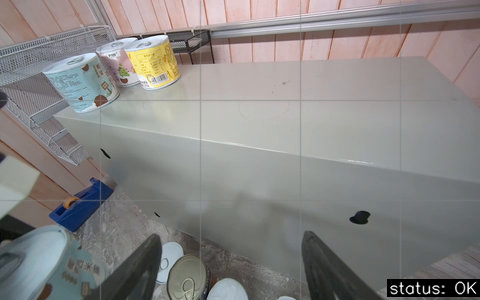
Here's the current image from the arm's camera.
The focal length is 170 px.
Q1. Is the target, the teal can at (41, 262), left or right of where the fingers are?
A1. Left

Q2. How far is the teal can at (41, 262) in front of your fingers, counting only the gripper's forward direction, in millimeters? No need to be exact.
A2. 21 millimeters

